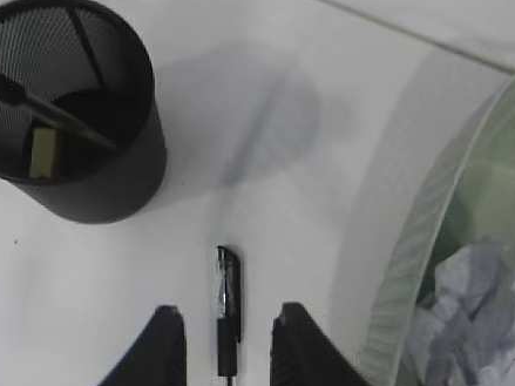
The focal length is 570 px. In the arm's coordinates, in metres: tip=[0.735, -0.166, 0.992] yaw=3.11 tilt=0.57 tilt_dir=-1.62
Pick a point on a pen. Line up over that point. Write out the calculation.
Pen: at (226, 269)
Spot straight below the gripper: (214, 297)
Error right in the picture ≈ 0.007 m
Error up in the picture ≈ 0.015 m
Picture right, in the arm's axes = (cos(yaw), sin(yaw)) = (cos(3.11), sin(3.11)) = (-1.000, 0.032)
Picture up, in the arm's axes = (-sin(yaw), cos(yaw)) = (-0.032, -1.000)
Move = error right × picture right + error up × picture up = 0.007 × (-1.000, 0.032) + 0.015 × (-0.032, -1.000) = (-0.007, -0.015) m
New position = tip + move = (0.735, -0.166) + (-0.007, -0.015) = (0.728, -0.181) m
Length of the move = √((-0.007)² + (-0.015)²) = 0.017 m
Lined up before the move (within 0.02 m)? 0.017 < 0.02, so yes
